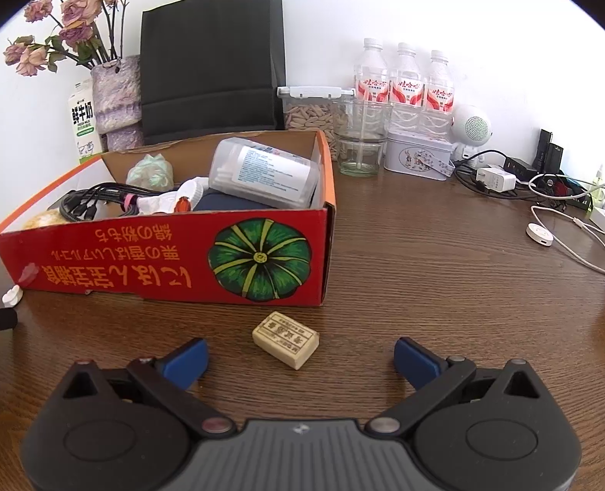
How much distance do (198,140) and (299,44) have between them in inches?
11.68

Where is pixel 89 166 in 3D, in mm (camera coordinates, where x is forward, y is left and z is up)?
(317, 304, 123)

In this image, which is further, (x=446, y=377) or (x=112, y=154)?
(x=112, y=154)

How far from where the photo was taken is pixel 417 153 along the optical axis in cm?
40.4

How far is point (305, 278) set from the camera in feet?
0.550

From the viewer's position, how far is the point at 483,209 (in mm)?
332

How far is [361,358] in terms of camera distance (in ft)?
0.494

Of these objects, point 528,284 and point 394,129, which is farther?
point 394,129

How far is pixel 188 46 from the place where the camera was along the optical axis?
36.9 centimetres

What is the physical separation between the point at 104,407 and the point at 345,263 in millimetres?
197

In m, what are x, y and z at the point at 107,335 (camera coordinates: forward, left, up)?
(0.157, 0.135, -0.059)

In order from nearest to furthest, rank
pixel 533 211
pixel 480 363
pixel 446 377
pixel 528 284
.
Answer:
pixel 446 377 < pixel 480 363 < pixel 528 284 < pixel 533 211

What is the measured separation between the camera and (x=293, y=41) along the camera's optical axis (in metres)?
0.442

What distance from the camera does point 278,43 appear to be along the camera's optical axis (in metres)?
0.397

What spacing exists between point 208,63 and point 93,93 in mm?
262

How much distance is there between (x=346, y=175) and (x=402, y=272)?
224mm

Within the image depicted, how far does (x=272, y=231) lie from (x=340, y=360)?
80mm

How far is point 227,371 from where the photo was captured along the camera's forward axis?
0.466 ft

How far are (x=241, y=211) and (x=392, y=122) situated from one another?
41.7 cm

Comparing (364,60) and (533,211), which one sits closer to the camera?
(533,211)

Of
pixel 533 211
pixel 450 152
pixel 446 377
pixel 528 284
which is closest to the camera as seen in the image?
pixel 446 377

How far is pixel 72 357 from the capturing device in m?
0.137

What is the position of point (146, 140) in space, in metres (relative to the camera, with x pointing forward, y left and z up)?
(0.459, 0.292, 0.207)
